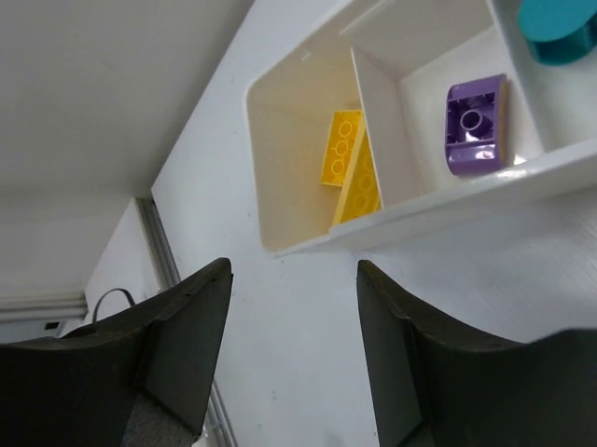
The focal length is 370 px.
In terms of distance to the camera, which is greater: the purple brick at pixel 476,126 or the point at 382,213?
purple brick at pixel 476,126
How much depth separates the point at 402,433 from the point at 440,160 (centimeters)? Digits only.
18.7
how far is it the point at 402,433 to the point at 209,109
Measure in centimeters. Digits only.
49.2
I want to know how far the point at 209,109 is from the camera. Measure in centimeters. Digits only.
50.0
between the point at 548,17 and the point at 197,393 which is further from camera
point at 548,17
What distance separates the point at 306,372 from the camera (centimeters)? Digits only.
33.5
